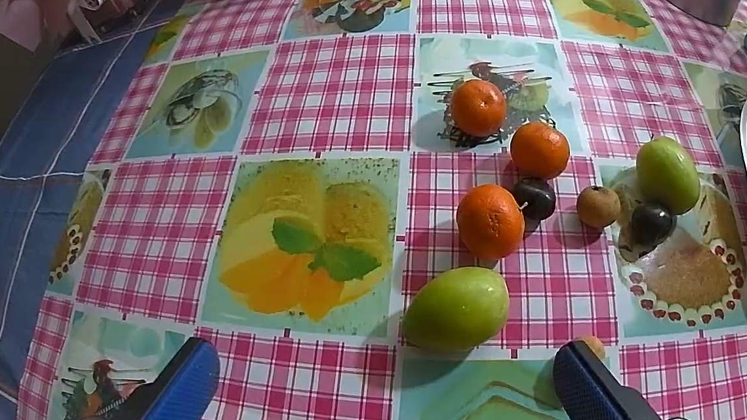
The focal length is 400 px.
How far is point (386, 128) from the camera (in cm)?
26.7
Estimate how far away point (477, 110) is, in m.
0.233
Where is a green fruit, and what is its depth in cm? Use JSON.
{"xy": [461, 306], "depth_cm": 17.4}
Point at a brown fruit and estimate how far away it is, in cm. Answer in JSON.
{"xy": [596, 203], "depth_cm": 20.2}
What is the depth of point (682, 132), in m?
0.240
